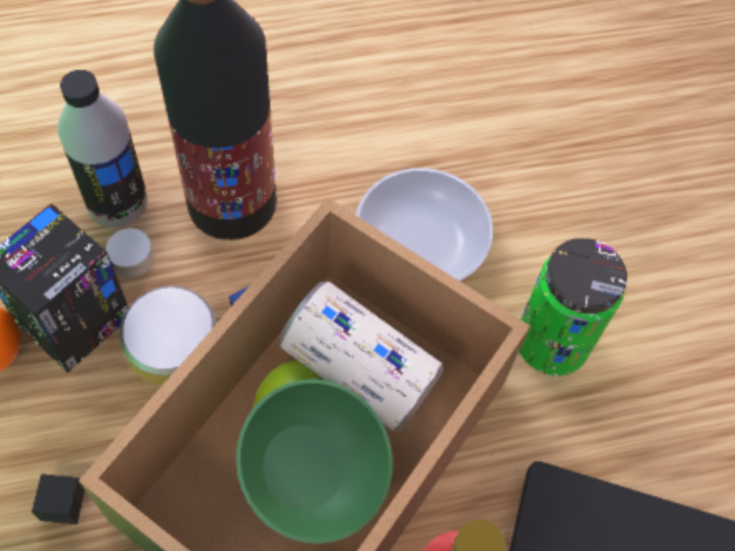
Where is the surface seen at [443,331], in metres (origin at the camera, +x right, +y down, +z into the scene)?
(0.067, 0.048, 0.869)

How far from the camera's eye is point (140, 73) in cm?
103.6

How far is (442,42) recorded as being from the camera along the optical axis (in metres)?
1.073

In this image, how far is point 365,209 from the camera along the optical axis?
944 mm

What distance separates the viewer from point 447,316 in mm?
842

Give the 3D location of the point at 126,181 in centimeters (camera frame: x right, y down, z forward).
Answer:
(-22.0, -8.6, 89.5)

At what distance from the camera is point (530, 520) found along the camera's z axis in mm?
826

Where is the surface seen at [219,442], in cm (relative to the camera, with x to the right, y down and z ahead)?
(-12.7, 14.2, 85.3)

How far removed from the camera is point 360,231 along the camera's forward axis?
2.694 feet

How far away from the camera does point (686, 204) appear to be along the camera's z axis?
0.989 meters

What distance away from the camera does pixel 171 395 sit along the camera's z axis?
751 millimetres

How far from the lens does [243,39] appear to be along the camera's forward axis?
735 millimetres
